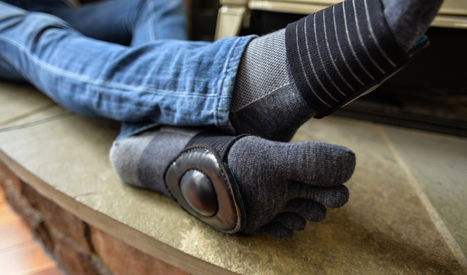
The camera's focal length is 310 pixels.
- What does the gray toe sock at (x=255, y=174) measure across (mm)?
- About 89 millimeters
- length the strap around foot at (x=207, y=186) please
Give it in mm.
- About 95 millimeters
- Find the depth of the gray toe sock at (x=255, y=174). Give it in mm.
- About 287 millimeters
